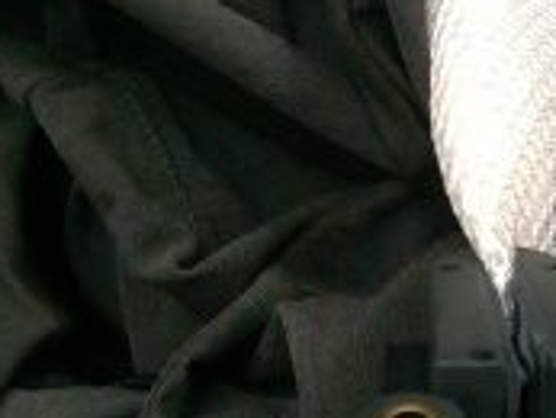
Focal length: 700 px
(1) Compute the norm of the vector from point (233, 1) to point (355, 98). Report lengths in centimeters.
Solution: 3.6
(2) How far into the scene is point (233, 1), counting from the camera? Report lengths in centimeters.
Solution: 17.5
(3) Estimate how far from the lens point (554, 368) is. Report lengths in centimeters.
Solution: 7.0
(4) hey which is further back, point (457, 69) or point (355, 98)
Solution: point (355, 98)
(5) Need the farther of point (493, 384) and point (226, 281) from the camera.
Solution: point (226, 281)
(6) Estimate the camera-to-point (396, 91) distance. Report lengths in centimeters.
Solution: 16.4
